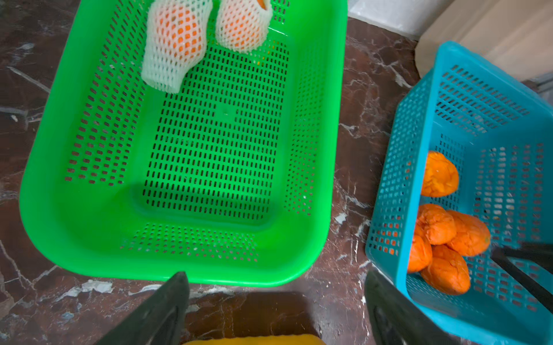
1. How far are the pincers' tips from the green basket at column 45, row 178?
About 7.7 in.
